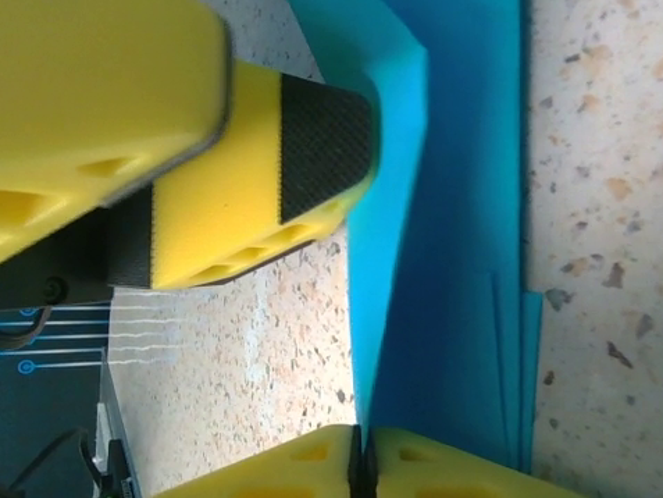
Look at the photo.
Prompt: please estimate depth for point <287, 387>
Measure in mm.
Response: 166

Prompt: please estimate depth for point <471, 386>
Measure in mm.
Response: 89

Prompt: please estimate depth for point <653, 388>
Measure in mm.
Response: 64

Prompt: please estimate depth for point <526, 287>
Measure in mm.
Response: 83

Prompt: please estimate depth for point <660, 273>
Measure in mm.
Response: 64

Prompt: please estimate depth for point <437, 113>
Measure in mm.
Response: 97

